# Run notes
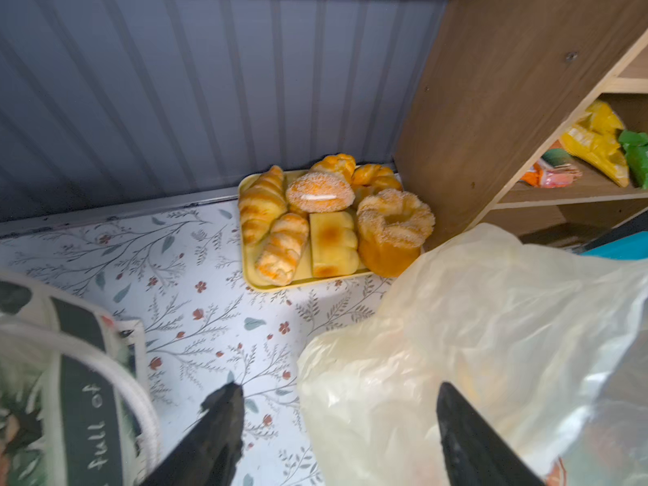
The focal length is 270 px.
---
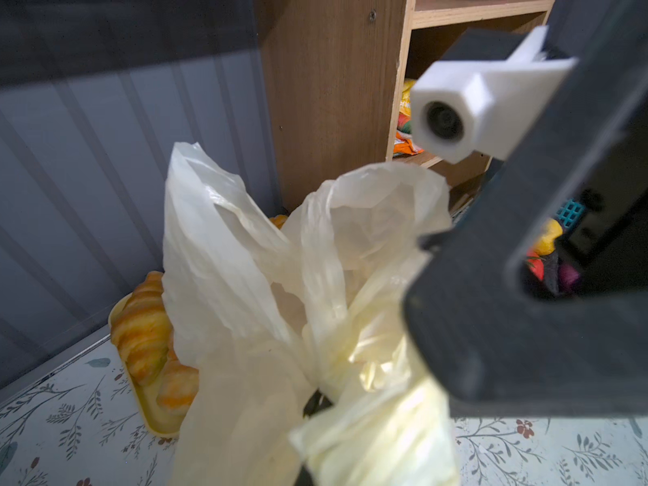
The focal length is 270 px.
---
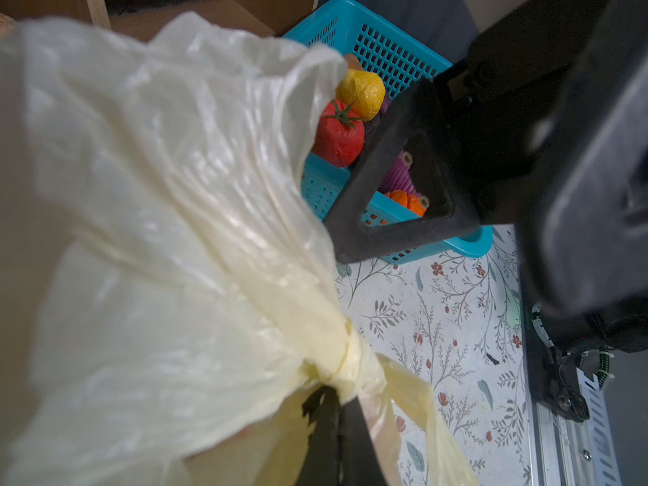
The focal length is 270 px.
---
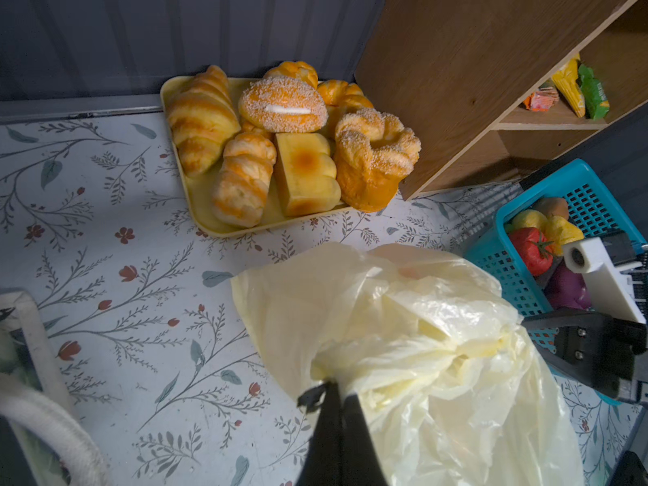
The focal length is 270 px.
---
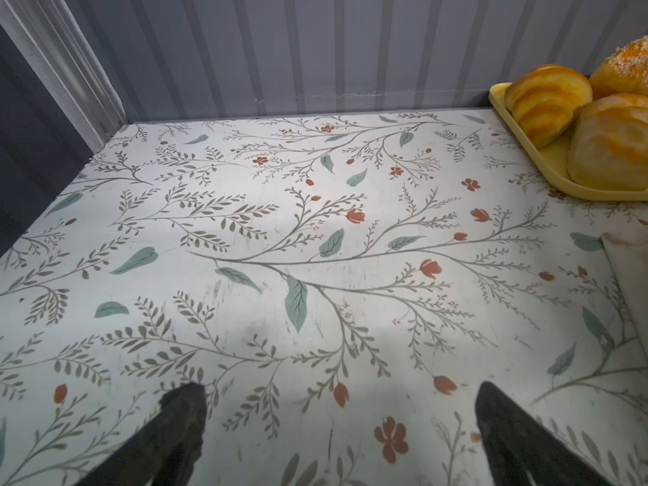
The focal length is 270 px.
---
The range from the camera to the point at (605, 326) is 15.9 cm.
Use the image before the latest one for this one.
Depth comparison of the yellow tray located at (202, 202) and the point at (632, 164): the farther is the point at (632, 164).
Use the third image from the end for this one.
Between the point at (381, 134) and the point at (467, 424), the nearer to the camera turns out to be the point at (381, 134).
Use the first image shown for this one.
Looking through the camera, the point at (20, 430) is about 20.1 cm away.
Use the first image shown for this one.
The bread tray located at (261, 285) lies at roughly 42.3 cm from the camera.
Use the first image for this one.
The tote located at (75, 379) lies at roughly 24.7 cm from the camera.
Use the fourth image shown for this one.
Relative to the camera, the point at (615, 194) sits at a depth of 50.3 cm.
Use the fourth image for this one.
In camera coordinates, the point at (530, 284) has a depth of 33.3 cm.
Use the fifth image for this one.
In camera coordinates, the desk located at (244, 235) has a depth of 22.8 cm.
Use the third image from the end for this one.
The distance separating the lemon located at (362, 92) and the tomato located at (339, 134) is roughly 6.8 cm.
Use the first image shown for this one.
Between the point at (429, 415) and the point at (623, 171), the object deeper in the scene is the point at (623, 171).
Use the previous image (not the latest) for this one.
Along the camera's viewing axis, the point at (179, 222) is 32.3 cm out.
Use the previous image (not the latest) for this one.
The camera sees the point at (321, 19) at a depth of 39.8 cm.
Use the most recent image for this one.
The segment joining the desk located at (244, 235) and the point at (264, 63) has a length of 24.8 cm.
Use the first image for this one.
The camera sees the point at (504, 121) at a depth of 29.0 cm.
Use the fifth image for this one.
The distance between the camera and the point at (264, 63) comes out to 35.8 cm.
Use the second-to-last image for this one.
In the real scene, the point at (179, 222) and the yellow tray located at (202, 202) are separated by 3.3 cm, point to point.
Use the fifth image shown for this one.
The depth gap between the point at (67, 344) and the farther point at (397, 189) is 7.5 cm.
